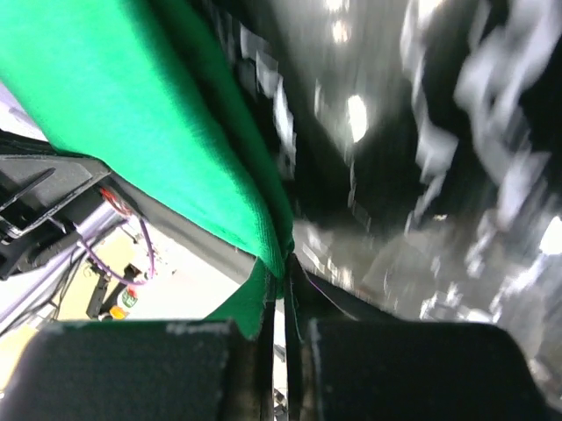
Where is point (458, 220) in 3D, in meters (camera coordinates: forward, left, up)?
(0.080, -0.041, -0.001)

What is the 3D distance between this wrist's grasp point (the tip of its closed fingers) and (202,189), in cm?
4.5

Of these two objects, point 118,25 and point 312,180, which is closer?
point 118,25

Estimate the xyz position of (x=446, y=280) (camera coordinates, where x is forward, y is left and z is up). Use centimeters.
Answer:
(10.4, -4.9, -2.0)

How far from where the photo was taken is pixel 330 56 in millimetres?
67

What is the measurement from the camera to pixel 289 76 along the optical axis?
0.257 feet

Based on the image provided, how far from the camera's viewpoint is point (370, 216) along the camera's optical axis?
103 mm

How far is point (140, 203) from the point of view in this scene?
0.40m

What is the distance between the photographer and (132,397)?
30mm

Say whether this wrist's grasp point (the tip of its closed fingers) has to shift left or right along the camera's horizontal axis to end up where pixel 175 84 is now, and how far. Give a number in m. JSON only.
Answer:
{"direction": "left", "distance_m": 0.027}

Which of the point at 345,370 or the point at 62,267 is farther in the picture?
the point at 62,267

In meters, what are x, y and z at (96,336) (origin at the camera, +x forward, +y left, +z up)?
(0.033, 0.018, -0.012)

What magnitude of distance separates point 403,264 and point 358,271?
31 millimetres

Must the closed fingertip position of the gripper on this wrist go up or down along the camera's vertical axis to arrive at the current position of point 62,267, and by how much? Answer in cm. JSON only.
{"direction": "down", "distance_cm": 9.4}

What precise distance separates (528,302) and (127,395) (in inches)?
3.74

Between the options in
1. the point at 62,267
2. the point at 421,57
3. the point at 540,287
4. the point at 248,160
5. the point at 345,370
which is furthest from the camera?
the point at 62,267

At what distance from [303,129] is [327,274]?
0.10 m

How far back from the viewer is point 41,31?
0.13m

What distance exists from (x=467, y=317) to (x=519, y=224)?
0.191ft

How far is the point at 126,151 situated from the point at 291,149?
0.364 ft

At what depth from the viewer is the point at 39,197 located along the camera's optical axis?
25.3 cm

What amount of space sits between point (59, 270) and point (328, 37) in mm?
830

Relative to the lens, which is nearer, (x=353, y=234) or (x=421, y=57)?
(x=421, y=57)

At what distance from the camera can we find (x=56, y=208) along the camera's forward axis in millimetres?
262

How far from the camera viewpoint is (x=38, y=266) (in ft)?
1.44

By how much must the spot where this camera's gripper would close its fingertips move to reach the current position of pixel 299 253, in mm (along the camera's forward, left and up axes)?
(26, -9, 0)

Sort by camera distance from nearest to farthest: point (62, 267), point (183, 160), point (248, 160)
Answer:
point (248, 160), point (183, 160), point (62, 267)
